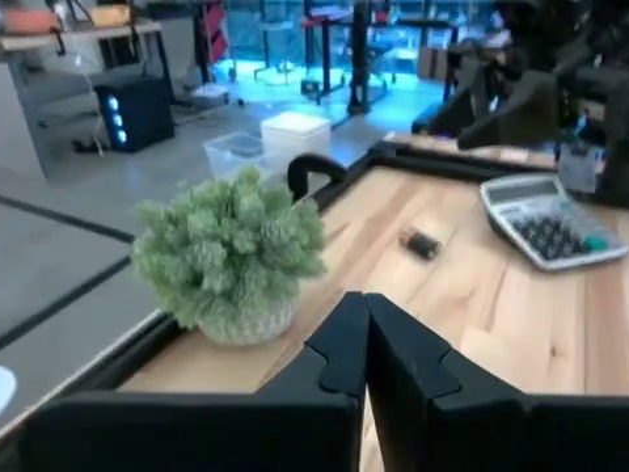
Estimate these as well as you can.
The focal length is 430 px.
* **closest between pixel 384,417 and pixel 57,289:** pixel 384,417
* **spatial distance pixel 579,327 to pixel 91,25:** 386.9 centimetres
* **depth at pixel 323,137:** 285.9 centimetres
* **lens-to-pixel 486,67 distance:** 37.4 centimetres
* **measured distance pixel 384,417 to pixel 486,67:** 37.3 centimetres
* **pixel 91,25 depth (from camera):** 326.9 centimetres
